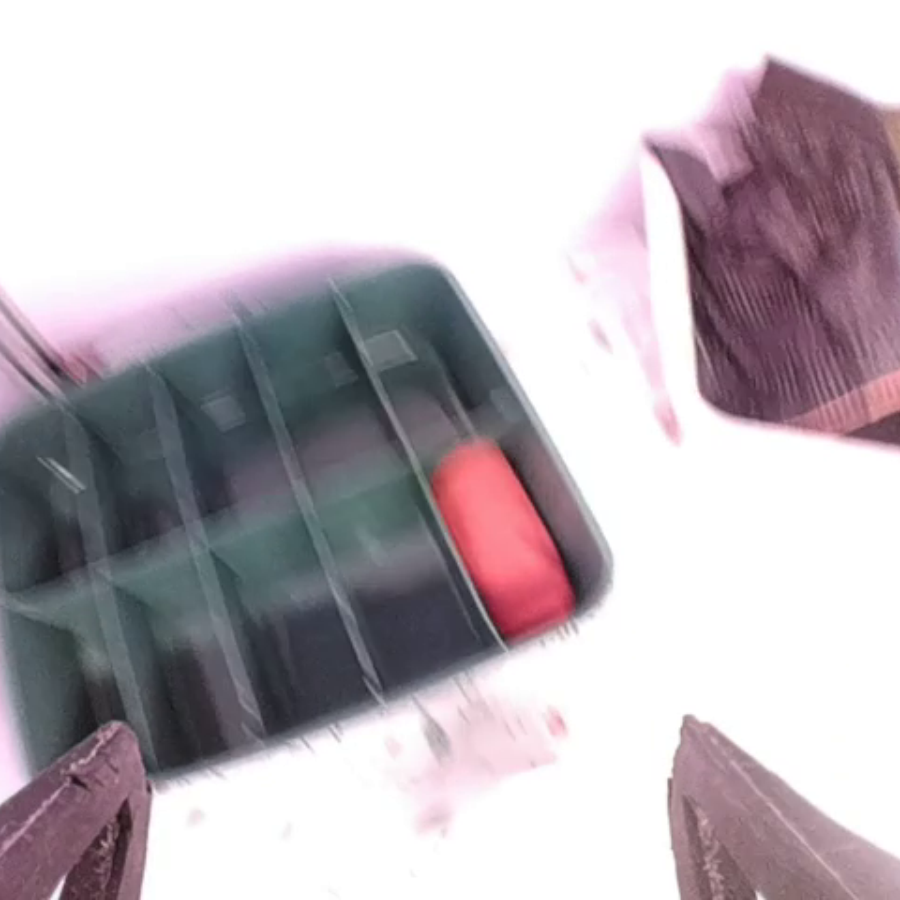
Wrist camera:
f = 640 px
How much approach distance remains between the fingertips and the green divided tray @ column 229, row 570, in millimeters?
208 millimeters.
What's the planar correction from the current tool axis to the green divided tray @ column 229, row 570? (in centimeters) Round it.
10 centimeters to the left, 12 centimeters down.
